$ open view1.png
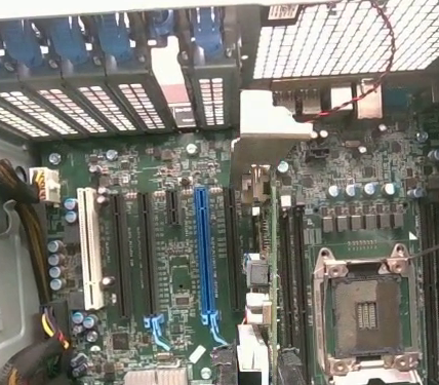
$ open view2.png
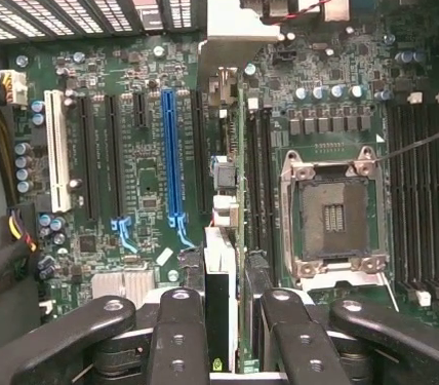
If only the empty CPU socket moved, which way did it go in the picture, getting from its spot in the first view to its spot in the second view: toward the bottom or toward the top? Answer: toward the top
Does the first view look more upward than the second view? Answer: yes
